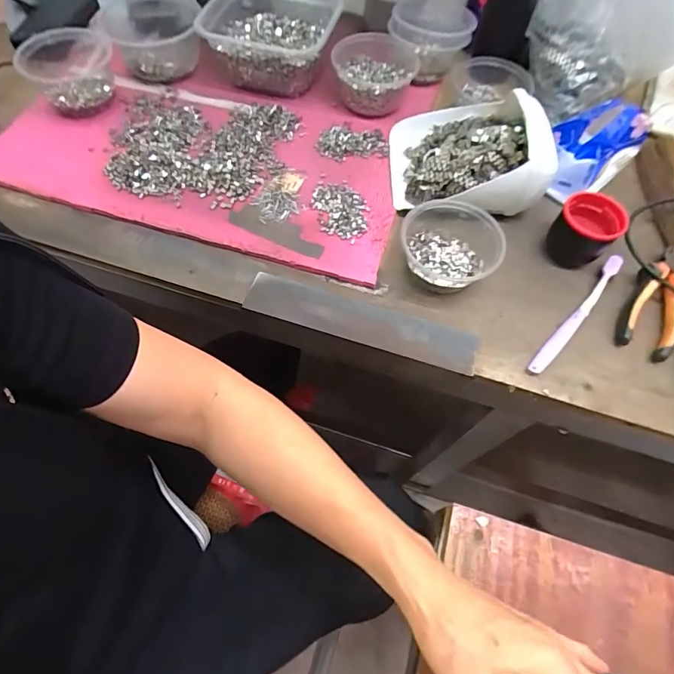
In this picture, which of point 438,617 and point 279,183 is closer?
point 438,617

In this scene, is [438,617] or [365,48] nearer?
[438,617]

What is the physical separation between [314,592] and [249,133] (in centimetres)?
54.3

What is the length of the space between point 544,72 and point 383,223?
33.6cm

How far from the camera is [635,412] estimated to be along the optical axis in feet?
1.365

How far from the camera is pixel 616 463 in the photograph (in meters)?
1.074

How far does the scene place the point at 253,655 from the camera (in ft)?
1.337

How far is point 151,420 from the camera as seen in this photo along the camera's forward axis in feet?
1.015

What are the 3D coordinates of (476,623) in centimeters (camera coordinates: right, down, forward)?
(7.9, 16.2, 23.9)

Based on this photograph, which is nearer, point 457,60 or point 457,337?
point 457,337

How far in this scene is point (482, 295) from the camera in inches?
18.51

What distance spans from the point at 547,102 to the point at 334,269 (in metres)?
0.395

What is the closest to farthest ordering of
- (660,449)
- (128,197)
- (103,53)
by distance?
(660,449) → (128,197) → (103,53)

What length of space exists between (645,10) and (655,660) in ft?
2.301

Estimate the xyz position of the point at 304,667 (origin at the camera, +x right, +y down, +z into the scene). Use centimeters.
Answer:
(-6.7, 68.2, 86.2)

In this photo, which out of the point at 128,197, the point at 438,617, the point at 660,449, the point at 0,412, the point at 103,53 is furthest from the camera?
the point at 103,53

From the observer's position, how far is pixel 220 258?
1.567 feet

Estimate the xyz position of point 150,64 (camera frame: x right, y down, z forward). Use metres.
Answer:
(-0.259, -0.378, 0.584)

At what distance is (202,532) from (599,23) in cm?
77.9

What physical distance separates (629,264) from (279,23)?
564mm

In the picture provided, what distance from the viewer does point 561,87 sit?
1.874 ft

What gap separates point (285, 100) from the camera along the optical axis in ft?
1.926

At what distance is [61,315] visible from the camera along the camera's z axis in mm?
246
